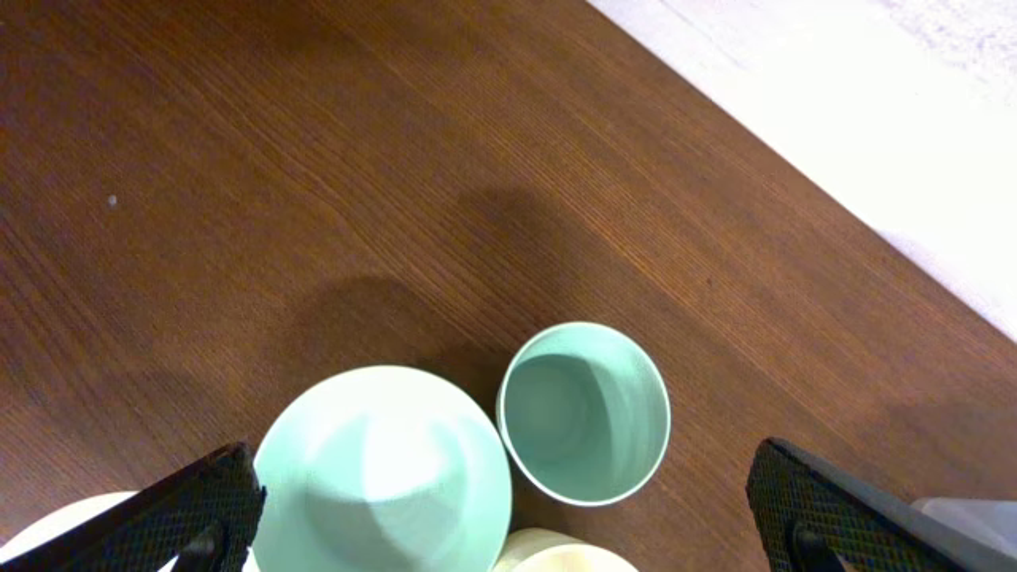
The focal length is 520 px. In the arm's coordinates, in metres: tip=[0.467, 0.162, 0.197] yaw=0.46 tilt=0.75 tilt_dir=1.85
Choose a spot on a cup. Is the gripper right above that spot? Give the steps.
Cup: pixel (583, 410)
Spot straight below the gripper: (447, 444)
Error right in the picture ~ 0.080 m
Error up in the picture ~ 0.020 m
Picture right, in the arm's axes = (cos(yaw), sin(yaw)) = (cos(0.46), sin(0.46)) = (0.896, 0.444)
Picture up, in the arm's axes = (-sin(yaw), cos(yaw)) = (-0.444, 0.896)
Move = error right * picture right + error up * picture up = 0.080 * (0.896, 0.444) + 0.020 * (-0.444, 0.896) = (0.063, 0.053) m
Goal = tip + move = (0.467, 0.162) + (0.063, 0.053) = (0.530, 0.215) m
Distance to move = sqrt(0.063**2 + 0.053**2) = 0.082 m
Lined up (within 0.02 m)? 0.082 >= 0.02, so no
